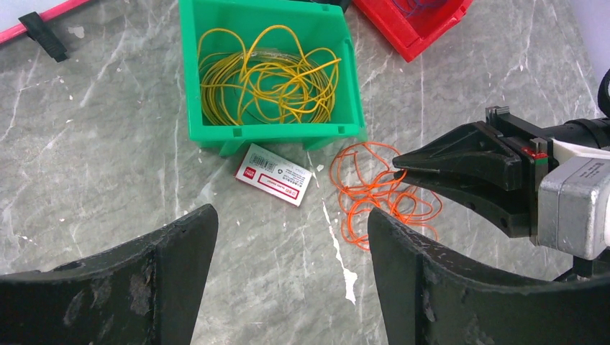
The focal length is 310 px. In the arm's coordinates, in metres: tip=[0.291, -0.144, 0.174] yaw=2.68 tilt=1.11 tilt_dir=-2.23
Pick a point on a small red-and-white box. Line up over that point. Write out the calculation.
Small red-and-white box: at (265, 172)
Where the gripper would land: (235, 221)
Gap right in the picture ≈ 0.024 m
Gap up in the picture ≈ 0.048 m
Picture right, in the arm's axes = (cos(yaw), sin(yaw)) = (cos(2.68), sin(2.68)) = (-0.895, 0.445)
Picture up, in the arm's axes = (-sin(yaw), cos(yaw)) = (-0.445, -0.895)
Move = gap right · picture right + gap up · picture up = 0.024 · (-0.895, 0.445) + 0.048 · (-0.445, -0.895) = (-0.043, -0.032) m
New position = tip + move = (0.291, -0.144) + (-0.043, -0.032) = (0.248, -0.176) m
Distance to move = √((-0.043)² + (-0.032)²) = 0.054 m
Lined up already (within 0.02 m)? 0.054 ≥ 0.02, so no
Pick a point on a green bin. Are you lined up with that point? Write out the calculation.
Green bin: at (242, 16)
Where the gripper would land: (235, 221)
Gap right in the picture ≈ -0.014 m (measured parallel to the ground, though from here the point appears right of the landing spot)
Gap up in the picture ≈ 0.170 m
Picture right, in the arm's axes = (cos(yaw), sin(yaw)) = (cos(2.68), sin(2.68)) = (-0.895, 0.445)
Picture up, in the arm's axes = (-sin(yaw), cos(yaw)) = (-0.445, -0.895)
Move = gap right · picture right + gap up · picture up = -0.014 · (-0.895, 0.445) + 0.170 · (-0.445, -0.895) = (-0.063, -0.158) m
New position = tip + move = (0.291, -0.144) + (-0.063, -0.158) = (0.228, -0.302) m
Distance to move = √((-0.063)² + (-0.158)²) = 0.170 m
Lined up (within 0.02 m)? 0.170 ≥ 0.02, so no
